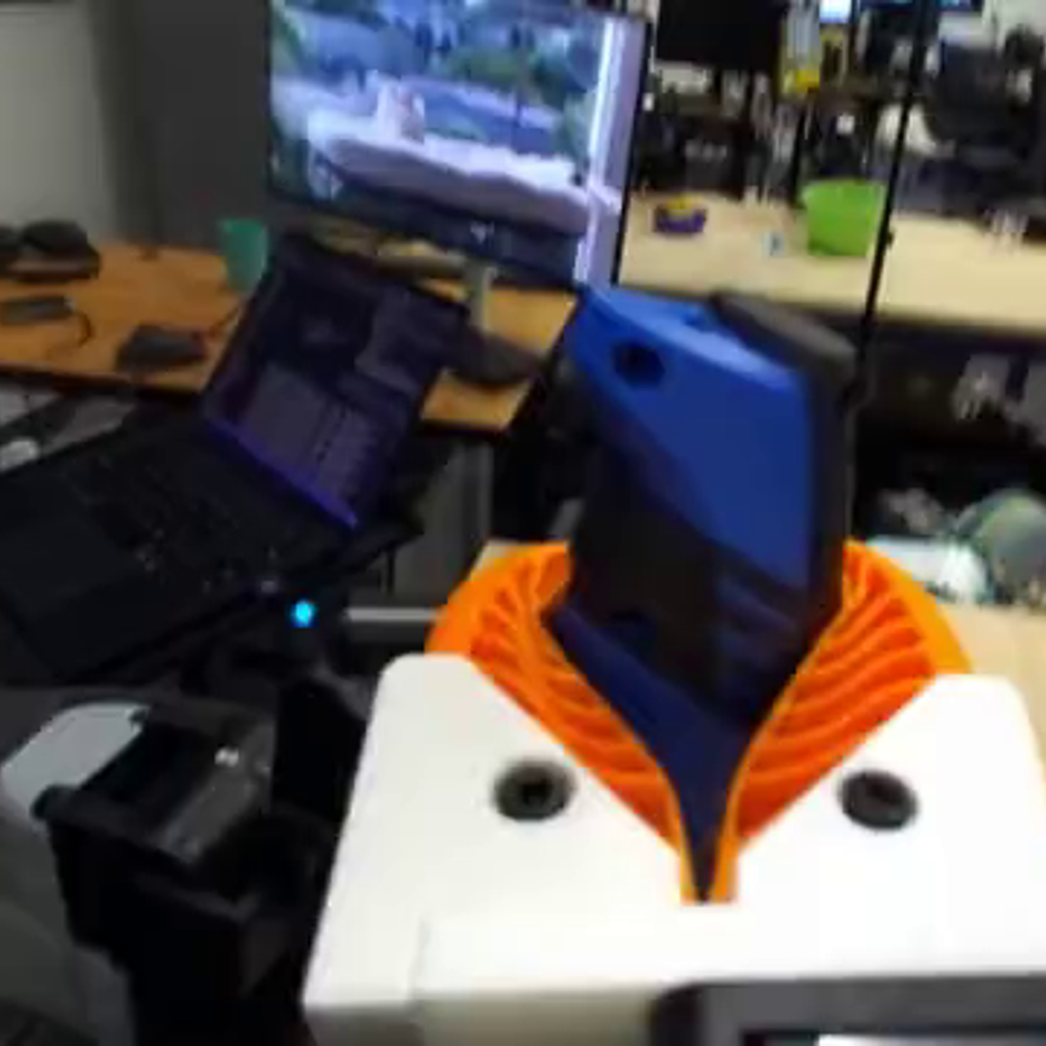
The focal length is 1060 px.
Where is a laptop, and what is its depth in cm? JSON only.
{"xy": [187, 521], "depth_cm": 90.8}
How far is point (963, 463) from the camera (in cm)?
242.6
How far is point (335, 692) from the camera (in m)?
0.300
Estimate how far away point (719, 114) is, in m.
5.537
